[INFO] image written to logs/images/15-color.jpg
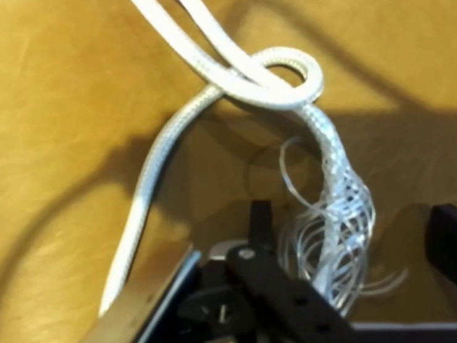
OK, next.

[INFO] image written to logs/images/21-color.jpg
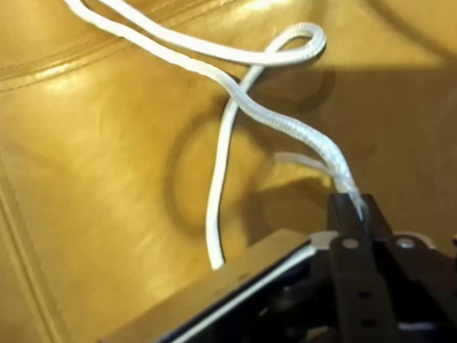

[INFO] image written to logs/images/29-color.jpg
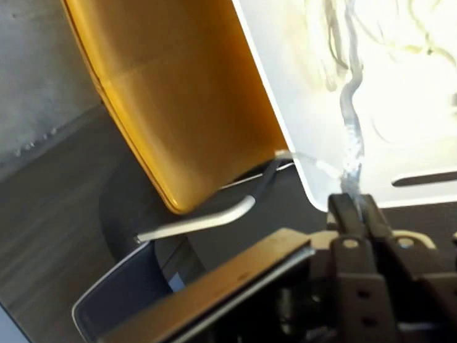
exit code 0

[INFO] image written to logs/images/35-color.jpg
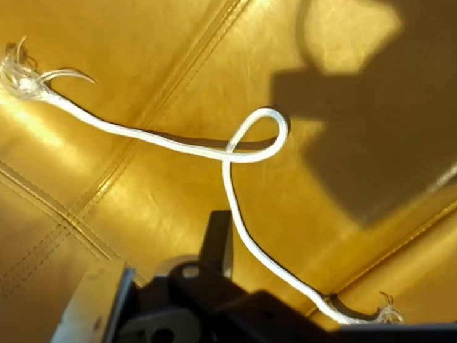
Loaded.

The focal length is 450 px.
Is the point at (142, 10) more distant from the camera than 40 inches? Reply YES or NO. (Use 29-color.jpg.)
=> NO
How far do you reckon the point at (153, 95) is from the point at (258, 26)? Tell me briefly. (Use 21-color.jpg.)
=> Roughly 2.7 inches.
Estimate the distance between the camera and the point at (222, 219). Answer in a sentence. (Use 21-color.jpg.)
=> The camera is 10.1 inches from the point at (222, 219).
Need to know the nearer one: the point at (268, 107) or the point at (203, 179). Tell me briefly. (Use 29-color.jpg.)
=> Closer: the point at (203, 179)
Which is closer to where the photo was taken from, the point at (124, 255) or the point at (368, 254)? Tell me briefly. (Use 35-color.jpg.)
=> Closer: the point at (368, 254)
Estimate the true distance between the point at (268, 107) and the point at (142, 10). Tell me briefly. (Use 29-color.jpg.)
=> Somewhere around 8.8 inches.
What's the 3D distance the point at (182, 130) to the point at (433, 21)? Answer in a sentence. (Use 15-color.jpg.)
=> I get 4.0 inches.
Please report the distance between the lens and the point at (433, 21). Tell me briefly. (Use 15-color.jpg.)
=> Maybe 6.4 inches.
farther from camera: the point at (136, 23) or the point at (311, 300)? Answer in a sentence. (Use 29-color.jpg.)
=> The point at (136, 23) sits farther back.
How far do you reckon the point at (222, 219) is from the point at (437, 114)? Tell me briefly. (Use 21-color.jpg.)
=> 5.1 inches
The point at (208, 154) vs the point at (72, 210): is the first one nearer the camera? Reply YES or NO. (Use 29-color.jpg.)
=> YES
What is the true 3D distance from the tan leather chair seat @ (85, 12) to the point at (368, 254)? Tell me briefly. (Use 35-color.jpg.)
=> 11.3 inches or so.
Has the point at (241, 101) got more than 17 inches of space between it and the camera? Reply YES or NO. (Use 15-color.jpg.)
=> NO
